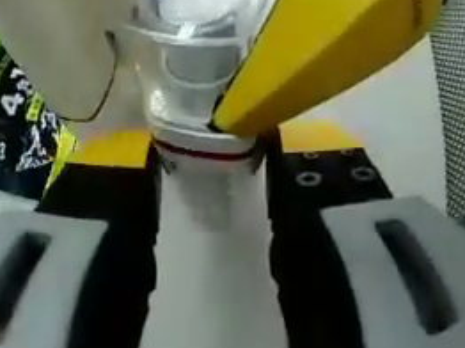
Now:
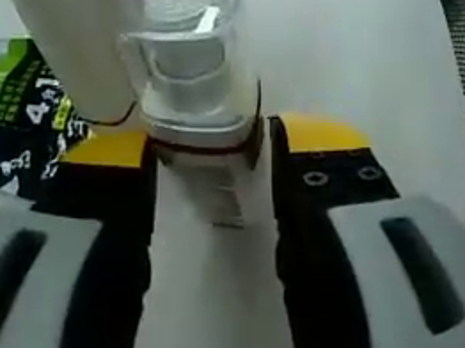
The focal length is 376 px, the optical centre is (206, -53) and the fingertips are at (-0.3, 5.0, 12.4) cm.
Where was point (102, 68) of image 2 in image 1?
[71, 65]
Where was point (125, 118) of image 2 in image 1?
[95, 114]
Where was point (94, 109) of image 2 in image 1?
[65, 104]
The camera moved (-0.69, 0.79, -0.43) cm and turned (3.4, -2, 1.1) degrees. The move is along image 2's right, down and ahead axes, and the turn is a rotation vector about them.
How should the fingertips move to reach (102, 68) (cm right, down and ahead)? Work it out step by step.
Match in image 1: (71, 65)
Lens distortion: too large to triangulate
Depth: about 13.4 cm
Right of the camera: about -4.0 cm
Down from the camera: about 4.6 cm
Offset = (right, down, depth) - fingertips = (-4.0, 4.6, 13.4) - (-0.3, 5.0, 12.4) = (-3.7, -0.4, 1.0) cm
Between the fingers? maybe
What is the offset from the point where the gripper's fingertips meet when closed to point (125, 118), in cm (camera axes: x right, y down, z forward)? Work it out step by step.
Match in image 1: (95, 114)
Lens distortion: too large to triangulate
Depth: about 14.8 cm
Right of the camera: about -3.5 cm
Down from the camera: about 7.4 cm
Offset = (right, down, depth) - fingertips = (-3.5, 7.4, 14.8) - (-0.3, 5.0, 12.4) = (-3.2, 2.4, 2.4) cm
Between the fingers? no
